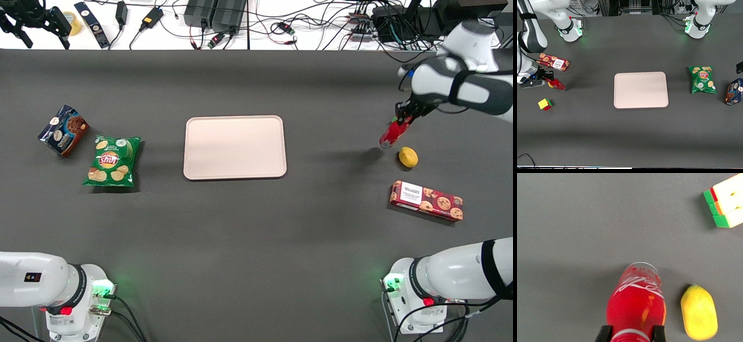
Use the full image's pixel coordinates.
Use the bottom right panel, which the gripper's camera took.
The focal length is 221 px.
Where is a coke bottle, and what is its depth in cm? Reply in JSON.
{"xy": [636, 306], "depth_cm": 16.4}
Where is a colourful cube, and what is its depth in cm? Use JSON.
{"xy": [738, 196], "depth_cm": 26.9}
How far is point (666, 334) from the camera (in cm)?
36.4
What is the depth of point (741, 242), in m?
0.33
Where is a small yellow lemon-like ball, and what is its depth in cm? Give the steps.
Position in the image: (699, 312)
Opposite edges: (694, 284), (703, 340)
Size in the image = √((703 - 694)² + (340 - 284)²) = 57 px
Actual size ≈ 8.1 cm
Depth = focal length · actual size / size in the image = 221 · 8.1 / 57 = 31.4 cm
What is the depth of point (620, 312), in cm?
16.2
